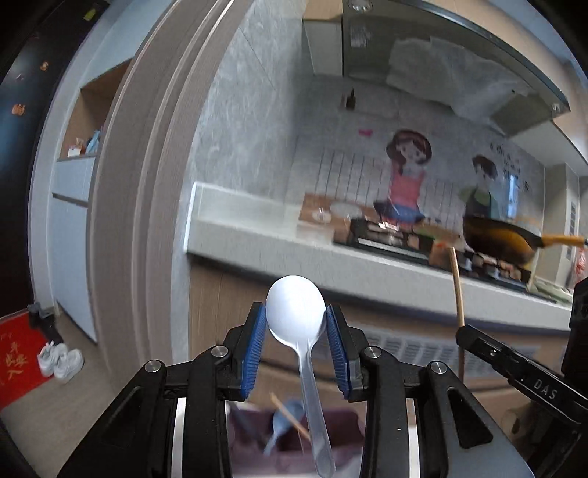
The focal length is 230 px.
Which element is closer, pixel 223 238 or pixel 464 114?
pixel 223 238

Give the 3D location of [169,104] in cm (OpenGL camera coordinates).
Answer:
(-14.8, 17.0, -19.6)

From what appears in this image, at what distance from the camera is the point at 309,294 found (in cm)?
12.1

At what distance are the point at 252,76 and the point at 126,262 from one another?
40.2 cm

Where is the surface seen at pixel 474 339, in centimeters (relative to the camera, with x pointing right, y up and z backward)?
(13.9, -7.0, -12.3)

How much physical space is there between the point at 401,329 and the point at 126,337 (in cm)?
41.9

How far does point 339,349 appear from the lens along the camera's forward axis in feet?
0.272

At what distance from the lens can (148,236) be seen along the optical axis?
0.226m

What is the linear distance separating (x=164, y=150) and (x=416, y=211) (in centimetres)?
86.1

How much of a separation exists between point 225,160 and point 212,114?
0.320ft

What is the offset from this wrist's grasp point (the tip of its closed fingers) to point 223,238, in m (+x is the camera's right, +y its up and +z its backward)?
(-0.101, 0.050, -0.179)

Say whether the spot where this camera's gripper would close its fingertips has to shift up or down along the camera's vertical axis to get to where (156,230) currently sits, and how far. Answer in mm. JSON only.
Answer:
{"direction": "up", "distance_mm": 57}

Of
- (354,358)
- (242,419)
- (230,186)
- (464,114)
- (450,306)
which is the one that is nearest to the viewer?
(354,358)

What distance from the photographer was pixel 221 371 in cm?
6.9

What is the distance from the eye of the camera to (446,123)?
71.2 centimetres

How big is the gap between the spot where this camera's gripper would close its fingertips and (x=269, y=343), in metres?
0.249

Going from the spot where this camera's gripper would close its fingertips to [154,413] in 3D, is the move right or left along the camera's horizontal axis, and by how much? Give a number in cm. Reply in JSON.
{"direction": "left", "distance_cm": 4.2}

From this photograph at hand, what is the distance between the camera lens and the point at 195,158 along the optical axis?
28.8 cm

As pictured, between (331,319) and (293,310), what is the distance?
21 mm

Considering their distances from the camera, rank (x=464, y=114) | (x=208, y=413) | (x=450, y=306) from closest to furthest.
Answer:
(x=208, y=413)
(x=450, y=306)
(x=464, y=114)

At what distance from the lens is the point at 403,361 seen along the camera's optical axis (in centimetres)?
30.7

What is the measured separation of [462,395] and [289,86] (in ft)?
2.439

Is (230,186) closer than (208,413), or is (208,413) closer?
(208,413)

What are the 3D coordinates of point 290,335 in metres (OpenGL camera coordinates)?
(-0.002, -0.045, -0.111)

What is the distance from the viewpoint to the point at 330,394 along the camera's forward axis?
33.9cm

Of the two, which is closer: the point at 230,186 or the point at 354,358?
the point at 354,358

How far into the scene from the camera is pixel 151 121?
7.78 inches
